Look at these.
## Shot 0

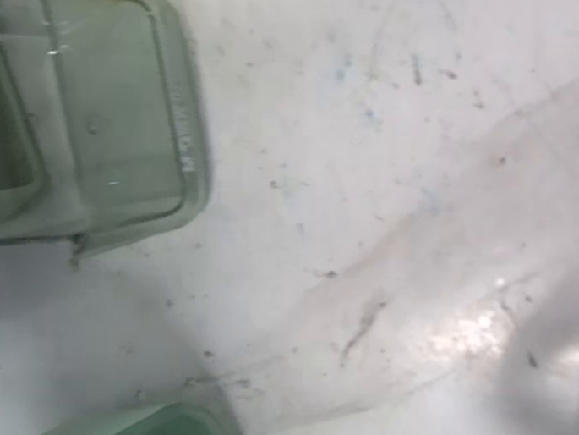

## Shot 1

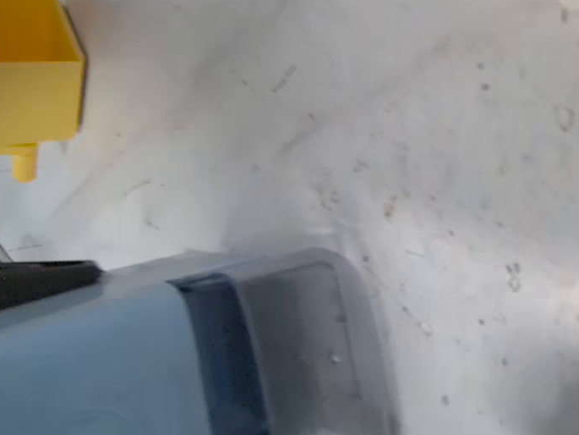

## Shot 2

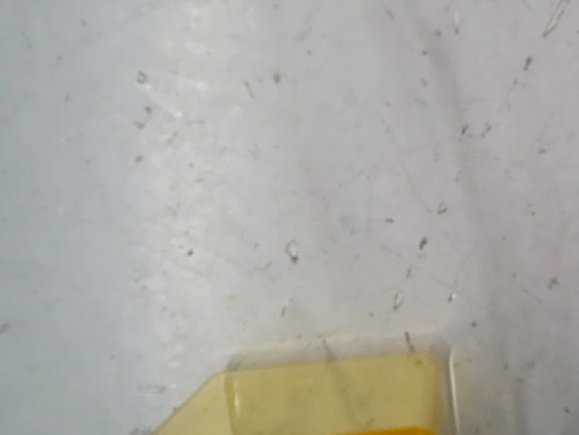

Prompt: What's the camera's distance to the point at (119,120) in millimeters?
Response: around 112 mm

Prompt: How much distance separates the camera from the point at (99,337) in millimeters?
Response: around 122 mm

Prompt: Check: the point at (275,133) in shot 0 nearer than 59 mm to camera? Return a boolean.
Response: false

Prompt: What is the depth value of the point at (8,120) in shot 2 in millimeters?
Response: around 118 mm

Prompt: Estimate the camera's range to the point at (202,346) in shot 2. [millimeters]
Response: around 117 mm

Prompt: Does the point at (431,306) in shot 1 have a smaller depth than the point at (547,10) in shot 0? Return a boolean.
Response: false

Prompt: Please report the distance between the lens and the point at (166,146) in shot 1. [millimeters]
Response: around 238 mm

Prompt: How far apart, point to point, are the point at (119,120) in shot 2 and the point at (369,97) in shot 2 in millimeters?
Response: around 44 mm

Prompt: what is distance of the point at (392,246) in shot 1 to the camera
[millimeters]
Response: around 131 mm

